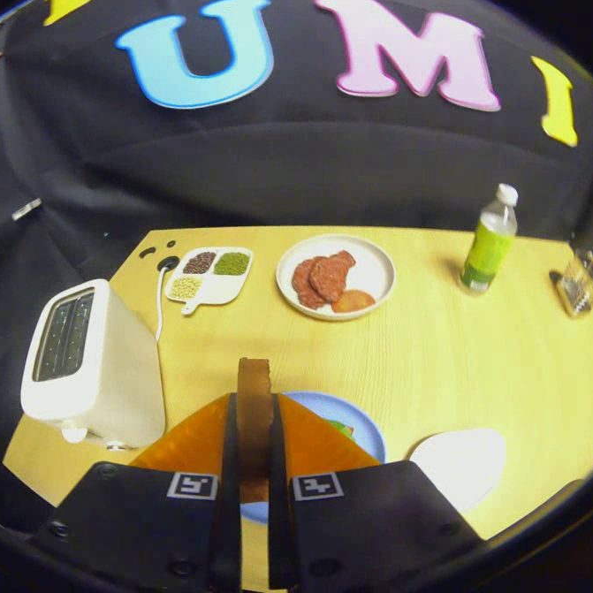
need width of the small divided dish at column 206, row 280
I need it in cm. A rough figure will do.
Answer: 18 cm
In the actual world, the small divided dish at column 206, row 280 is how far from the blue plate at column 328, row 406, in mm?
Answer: 341 mm
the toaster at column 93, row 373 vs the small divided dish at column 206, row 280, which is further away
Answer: the small divided dish
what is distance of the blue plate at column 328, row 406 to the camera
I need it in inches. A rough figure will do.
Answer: 12 in
